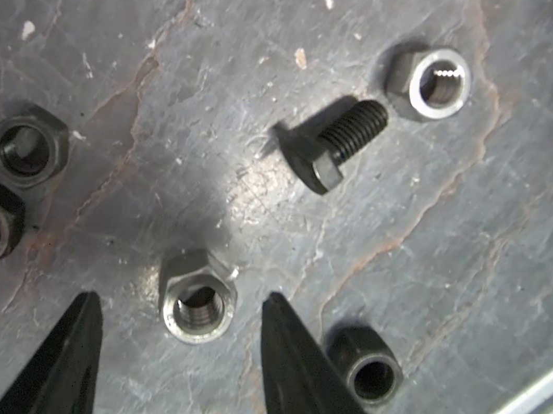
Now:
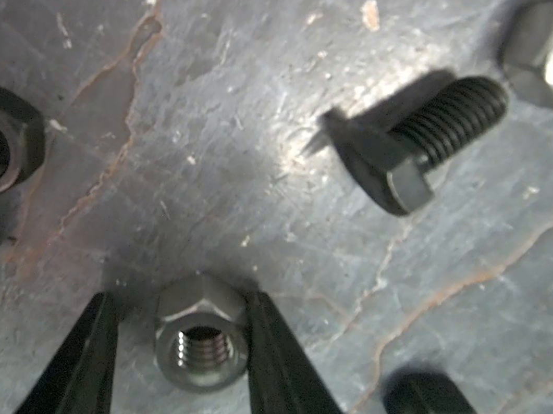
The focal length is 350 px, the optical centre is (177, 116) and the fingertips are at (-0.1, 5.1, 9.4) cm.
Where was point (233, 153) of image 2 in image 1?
[209, 155]
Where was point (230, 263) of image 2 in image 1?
[208, 242]
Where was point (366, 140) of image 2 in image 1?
[300, 143]
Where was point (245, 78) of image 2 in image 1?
[217, 101]
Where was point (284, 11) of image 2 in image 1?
[243, 54]
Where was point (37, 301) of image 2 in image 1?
[53, 280]
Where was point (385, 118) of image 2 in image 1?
[314, 129]
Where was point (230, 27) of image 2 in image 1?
[207, 65]
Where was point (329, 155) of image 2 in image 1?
[277, 156]
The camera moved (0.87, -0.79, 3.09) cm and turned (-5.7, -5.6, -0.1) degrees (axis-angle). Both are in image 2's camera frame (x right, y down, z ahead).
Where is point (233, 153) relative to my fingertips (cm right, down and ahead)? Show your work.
Same point in image 1: (209, 155)
Lens distortion: small
Corrected for the turn = (209, 155) rotated by (5.7, 5.6, 0.1) degrees = (244, 120)
Disparity in y = 120 - 153 = -33 px
Pixels from centre = 120 - 116 = 4 px
Depth = (focal length * move down - pixels from centre * move ahead) / disparity = (350 * (-0.79) - 4 * 3.09) / (-33) = (-276.5 - 12.36) / (-33) = -288.86 / (-33) = 8.8 cm
Right of the camera = (x - centre x) * depth / focal length = (233 - 177) * 8.8 / 350 = 1.4 cm
Down from the camera = (y - centre y) * depth / focal length = (153 - 116) * 8.8 / 350 = 0.9 cm
From the fingertips = (right, down, depth) - fingertips = (1.4, 0.9, 8.8) - (-0.1, 5.1, 9.4) = (1.5, -4.2, -0.6) cm
If I closed now, would that point be between the fingertips? no
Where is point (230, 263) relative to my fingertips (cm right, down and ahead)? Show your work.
Same point in image 1: (208, 242)
Lens distortion: small
Corrected for the turn = (208, 242) rotated by (5.7, 5.6, 0.1) degrees = (241, 205)
Disparity in y = 205 - 263 = -58 px
Pixels from centre = 205 - 116 = 89 px
Depth = (focal length * move down - pixels from centre * move ahead) / disparity = (350 * (-0.79) - 89 * 3.09) / (-58) = (-276.5 - 275.01) / (-58) = -551.51 / (-58) = 9.5 cm
Right of the camera ≈ 1.4 cm
Down from the camera ≈ 3.7 cm
From the fingertips = (right, down, depth) - fingertips = (1.4, 3.7, 9.5) - (-0.1, 5.1, 9.4) = (1.5, -1.4, 0.1) cm
If I closed now, would that point be between the fingertips? maybe
